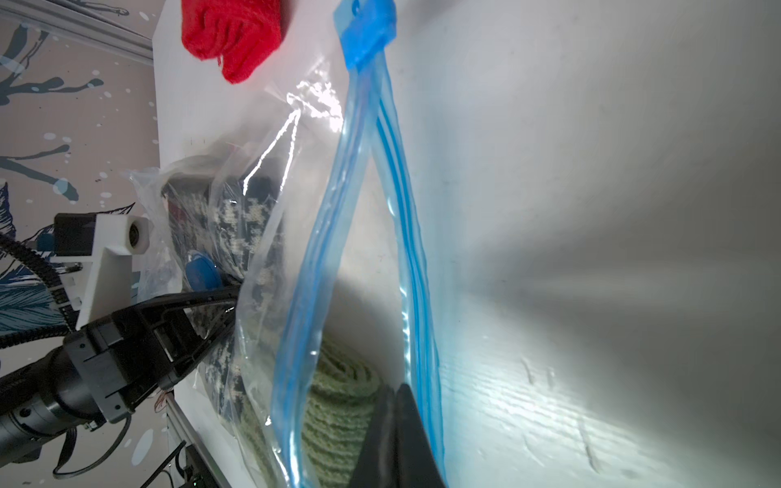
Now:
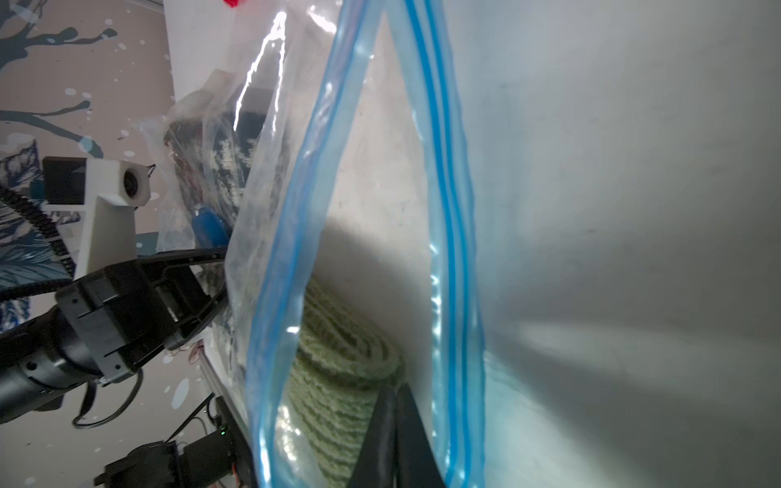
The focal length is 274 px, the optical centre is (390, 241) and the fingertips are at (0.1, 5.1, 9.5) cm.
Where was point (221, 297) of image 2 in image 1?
[214, 337]
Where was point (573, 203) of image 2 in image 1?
[491, 262]
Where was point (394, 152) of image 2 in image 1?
[374, 217]
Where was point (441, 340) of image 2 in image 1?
[411, 363]
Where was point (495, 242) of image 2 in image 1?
[444, 287]
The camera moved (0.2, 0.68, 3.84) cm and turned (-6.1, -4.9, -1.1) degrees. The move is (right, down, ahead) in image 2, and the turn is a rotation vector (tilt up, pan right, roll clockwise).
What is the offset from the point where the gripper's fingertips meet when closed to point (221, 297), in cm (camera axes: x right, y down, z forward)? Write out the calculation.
Match in image 1: (214, 337)
Lens distortion: small
With the camera's turn undone = (214, 337) rotated by (6.1, 4.9, 1.1) degrees = (249, 299)
Shift in x = 249 − 221 = 28 px
Pixels from centre = 249 − 390 = -141 px
Depth = (focal length × move right − pixels from centre × move ahead) / shift = (274 × 0.2 − (-141) × 3.84) / 28 = (54.8 − (-541.44)) / 28 = 596.24 / 28 = 21.3 cm
Right of the camera ≈ -13.2 cm
Down from the camera ≈ 4.1 cm
From the fingertips = (right, down, depth) − fingertips = (-13.2, 4.1, 21.3) − (0.1, 5.1, 9.5) = (-13.3, -1.0, 11.8) cm
If I closed now, would that point be between the fingertips? no
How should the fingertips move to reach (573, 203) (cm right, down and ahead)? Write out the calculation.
Match in image 1: (491, 262)
Lens distortion: small
With the camera's turn undone = (491, 262) rotated by (6.1, 4.9, 1.1) degrees = (518, 235)
Shift in x = 518 − 573 = -55 px
Pixels from centre = 518 − 390 = 128 px
Depth = (focal length × move right − pixels from centre × move ahead) / shift = (274 × 0.2 − 128 × 3.84) / (-55) = (54.8 − 491.52) / (-55) = -436.72 / (-55) = 7.9 cm
Right of the camera = (x − centre x) × depth / focal length = (573 − 390) × 7.9 / 274 = 5.3 cm
Down from the camera = (y − centre y) × depth / focal length = (203 − 241) × 7.9 / 274 = -1.1 cm
From the fingertips = (right, down, depth) − fingertips = (5.3, -1.1, 7.9) − (0.1, 5.1, 9.5) = (5.2, -6.2, -1.6) cm
If I closed now, would that point be between the fingertips? no
